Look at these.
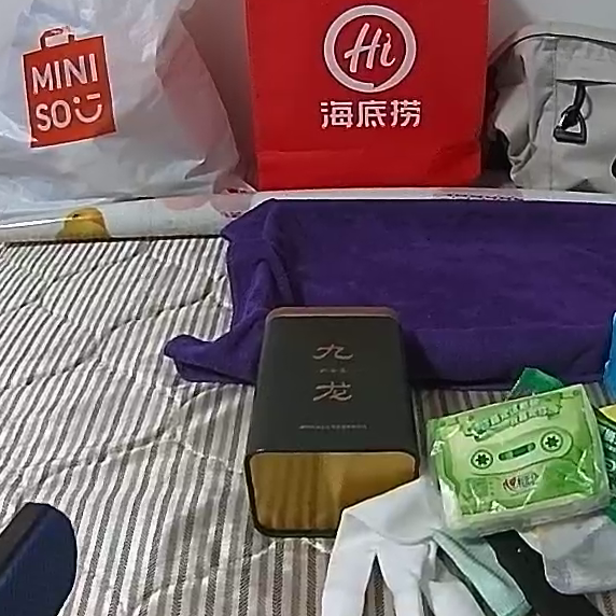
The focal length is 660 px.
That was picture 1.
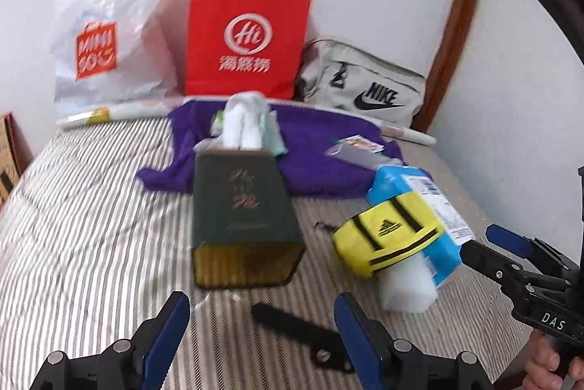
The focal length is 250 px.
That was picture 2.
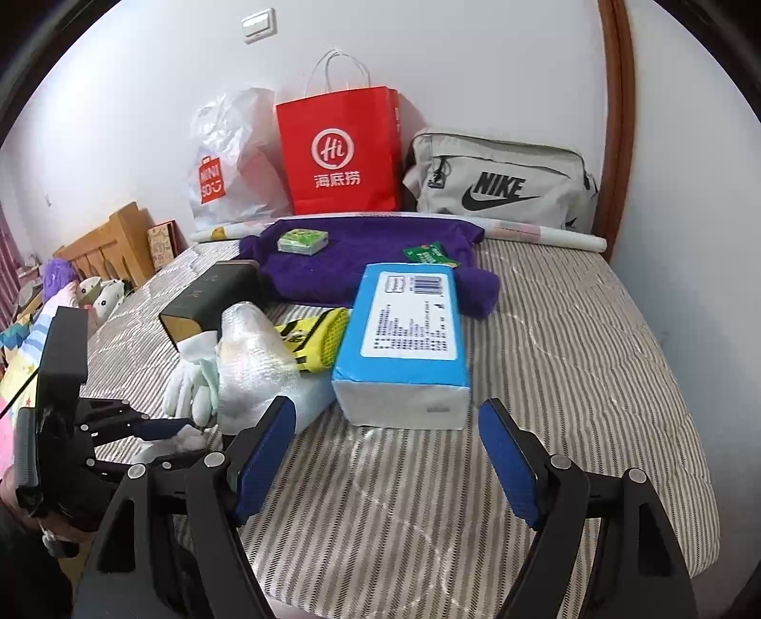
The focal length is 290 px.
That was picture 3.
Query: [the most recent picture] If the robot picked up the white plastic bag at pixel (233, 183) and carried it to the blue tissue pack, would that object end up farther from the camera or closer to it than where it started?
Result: closer
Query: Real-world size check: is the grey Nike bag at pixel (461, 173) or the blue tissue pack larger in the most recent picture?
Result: the grey Nike bag
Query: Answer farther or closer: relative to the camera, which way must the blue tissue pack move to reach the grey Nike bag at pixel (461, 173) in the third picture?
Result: farther
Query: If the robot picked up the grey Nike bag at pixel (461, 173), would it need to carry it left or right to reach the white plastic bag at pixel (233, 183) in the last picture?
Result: left
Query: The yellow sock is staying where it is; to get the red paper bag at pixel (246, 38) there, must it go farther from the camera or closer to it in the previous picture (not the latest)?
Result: closer
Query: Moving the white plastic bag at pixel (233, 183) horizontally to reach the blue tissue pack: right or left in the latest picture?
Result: right
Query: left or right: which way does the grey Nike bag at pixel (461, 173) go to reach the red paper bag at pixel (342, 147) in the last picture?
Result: left
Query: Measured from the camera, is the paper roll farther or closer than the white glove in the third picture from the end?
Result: farther
